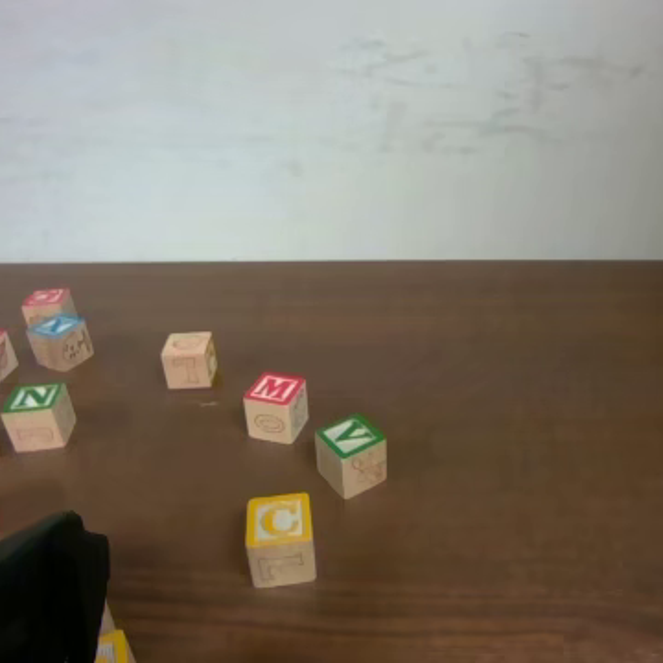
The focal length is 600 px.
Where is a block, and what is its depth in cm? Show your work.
Pixel: (282, 562)
Opposite edges: (274, 495), (284, 583)
Apparent span = √((284 - 274)² + (583 - 495)²) = 89 px
Physical span ≈ 4.1 cm
Depth = focal length × physical span / apparent span = 600 × 4.1 / 89 = 27.6 cm
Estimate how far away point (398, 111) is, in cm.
55.3
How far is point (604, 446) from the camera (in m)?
0.37
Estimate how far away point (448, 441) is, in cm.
37.9
